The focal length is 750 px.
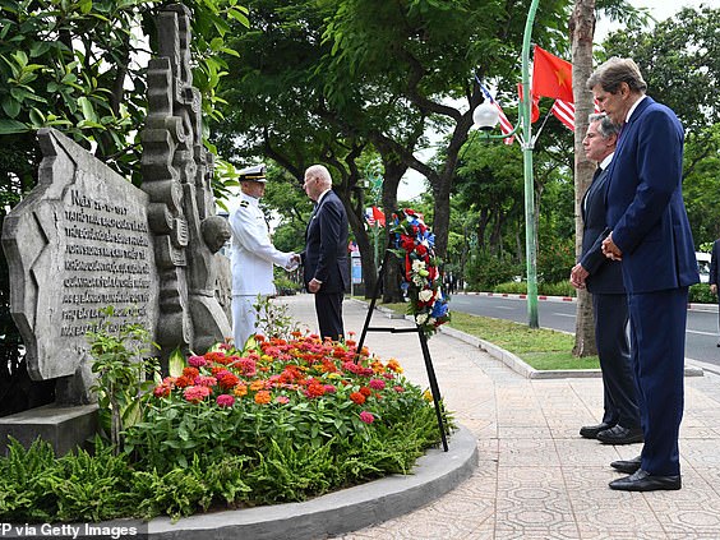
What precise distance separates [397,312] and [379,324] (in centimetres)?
320

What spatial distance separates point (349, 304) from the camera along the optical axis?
1486 inches

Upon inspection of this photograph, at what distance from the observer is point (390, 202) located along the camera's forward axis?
93.0 ft

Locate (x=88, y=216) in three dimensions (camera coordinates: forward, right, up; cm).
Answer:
(442, -159, 32)

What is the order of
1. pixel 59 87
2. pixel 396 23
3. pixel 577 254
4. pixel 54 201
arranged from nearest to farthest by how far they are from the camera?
pixel 54 201
pixel 59 87
pixel 577 254
pixel 396 23

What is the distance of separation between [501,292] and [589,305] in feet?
111

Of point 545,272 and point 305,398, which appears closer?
point 305,398

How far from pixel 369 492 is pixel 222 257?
3.37 metres

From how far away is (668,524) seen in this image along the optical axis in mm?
3530

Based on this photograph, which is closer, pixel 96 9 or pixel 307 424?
pixel 307 424

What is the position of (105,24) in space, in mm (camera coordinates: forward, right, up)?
(5247, -1778, 1711)

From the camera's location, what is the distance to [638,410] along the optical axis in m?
5.28

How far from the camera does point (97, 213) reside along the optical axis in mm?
4524

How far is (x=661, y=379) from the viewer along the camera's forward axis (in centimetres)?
409

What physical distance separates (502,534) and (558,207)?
141 feet

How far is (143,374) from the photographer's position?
16.5 ft

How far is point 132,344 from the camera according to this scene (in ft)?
16.5

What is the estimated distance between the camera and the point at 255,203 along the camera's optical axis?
24.8 ft

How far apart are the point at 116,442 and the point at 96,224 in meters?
1.36

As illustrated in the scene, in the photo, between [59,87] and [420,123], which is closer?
[59,87]

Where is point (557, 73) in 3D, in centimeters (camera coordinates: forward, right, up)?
(1474, 388, 387)

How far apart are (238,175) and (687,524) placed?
5.18 m

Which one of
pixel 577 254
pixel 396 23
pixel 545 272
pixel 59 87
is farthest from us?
pixel 545 272
